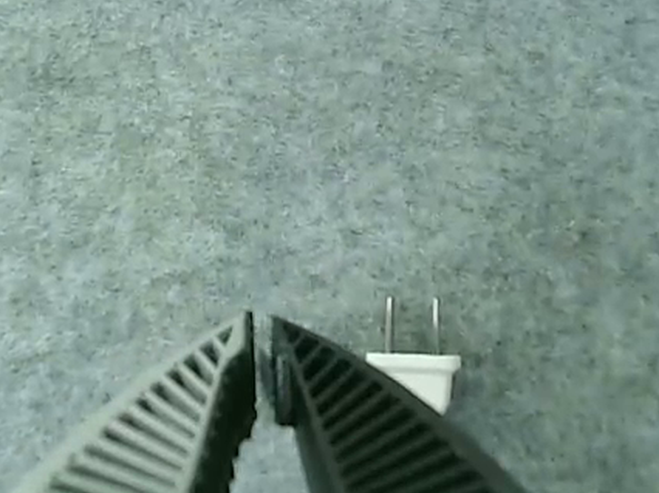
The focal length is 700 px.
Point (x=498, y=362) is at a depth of 18.6 cm.
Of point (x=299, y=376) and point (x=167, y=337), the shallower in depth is point (x=299, y=376).
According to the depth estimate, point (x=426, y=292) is 19.2 cm from the camera.
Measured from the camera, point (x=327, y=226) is 19.7 cm away.
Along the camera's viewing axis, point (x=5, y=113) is 20.9 cm out.
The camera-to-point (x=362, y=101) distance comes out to 21.1 cm.
